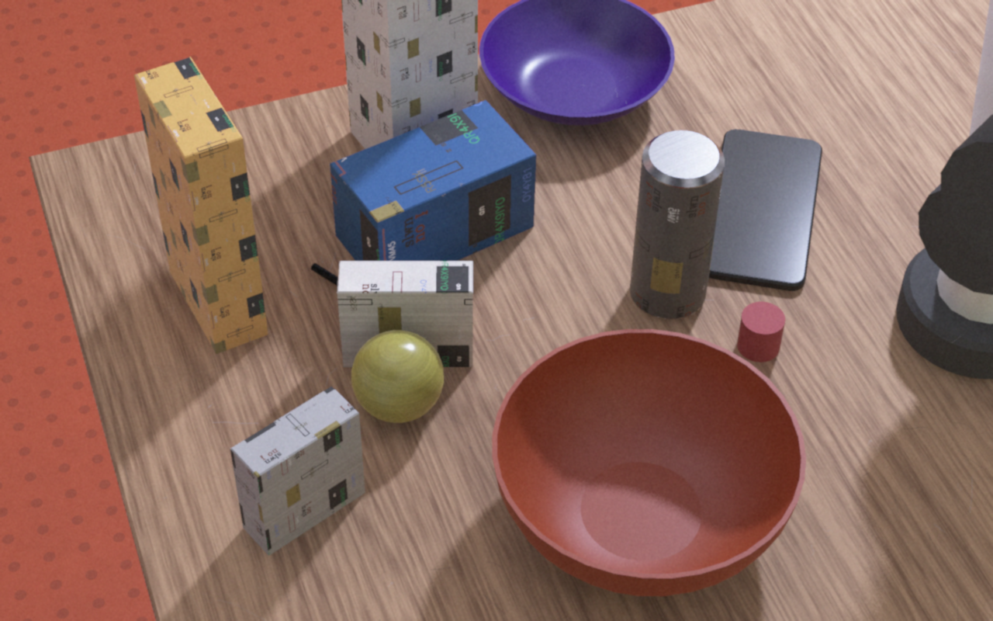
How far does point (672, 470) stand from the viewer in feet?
3.79

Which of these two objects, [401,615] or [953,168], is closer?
[953,168]

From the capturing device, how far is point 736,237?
128.8 centimetres

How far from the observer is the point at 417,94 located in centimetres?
128.0

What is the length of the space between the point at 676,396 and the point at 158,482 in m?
0.34

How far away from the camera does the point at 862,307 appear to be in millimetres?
1255

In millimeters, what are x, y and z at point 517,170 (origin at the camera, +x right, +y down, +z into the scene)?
(14, -97, 1250)

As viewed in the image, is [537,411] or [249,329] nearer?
[537,411]

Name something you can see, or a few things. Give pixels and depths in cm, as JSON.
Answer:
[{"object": "cylinder", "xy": [760, 331], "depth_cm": 120.0}, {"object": "can", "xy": [676, 223], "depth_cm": 117.1}]

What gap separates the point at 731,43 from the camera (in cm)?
144.4

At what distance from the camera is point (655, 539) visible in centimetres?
111.8

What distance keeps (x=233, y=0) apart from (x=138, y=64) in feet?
0.63

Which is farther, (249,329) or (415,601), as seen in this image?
(249,329)

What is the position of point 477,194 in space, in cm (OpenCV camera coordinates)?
(-1.3, -8.0, 124.4)

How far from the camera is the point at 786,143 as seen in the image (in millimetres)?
1354

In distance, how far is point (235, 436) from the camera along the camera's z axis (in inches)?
46.22

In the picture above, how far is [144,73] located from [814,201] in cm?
49.1

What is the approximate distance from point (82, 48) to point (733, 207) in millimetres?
1582
